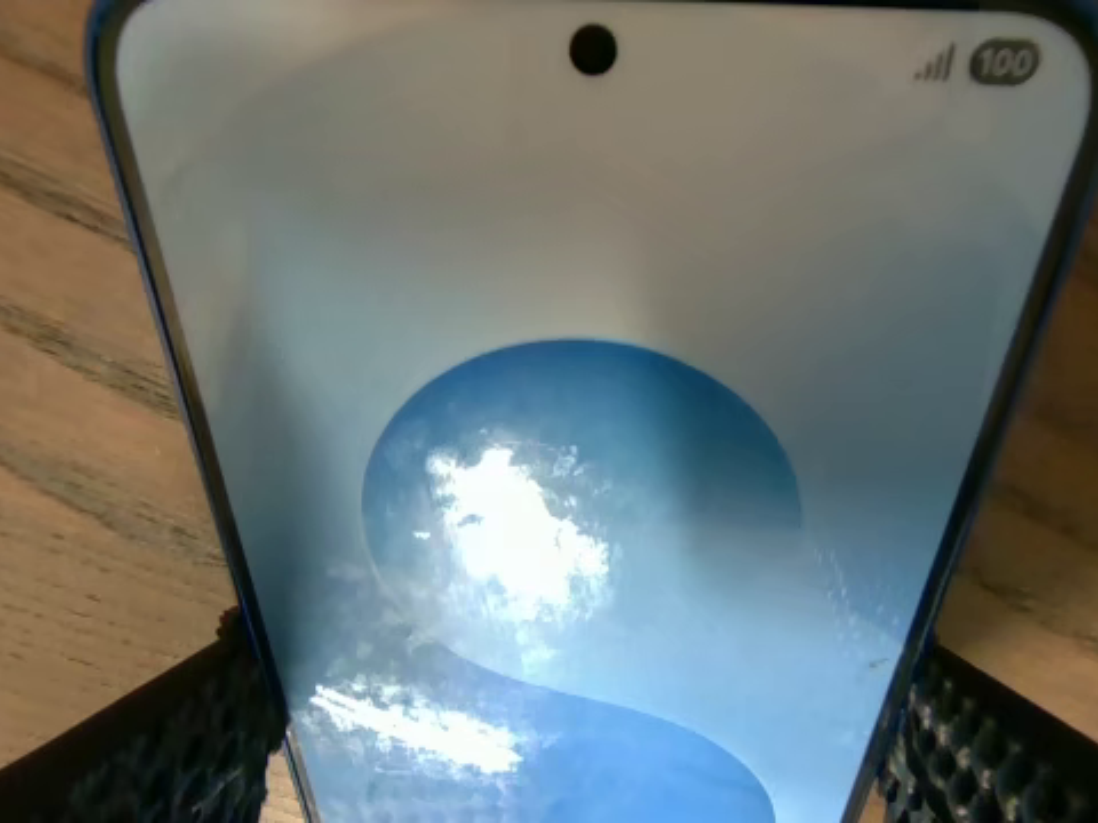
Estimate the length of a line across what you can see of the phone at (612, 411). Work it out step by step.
Physical size ≈ 8.0 cm
Endpoints: (184, 411), (1007, 411)
Size in the image = 1007 - 184 = 823 px
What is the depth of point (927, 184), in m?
0.061
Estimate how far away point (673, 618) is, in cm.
8.2
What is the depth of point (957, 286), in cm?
6.4
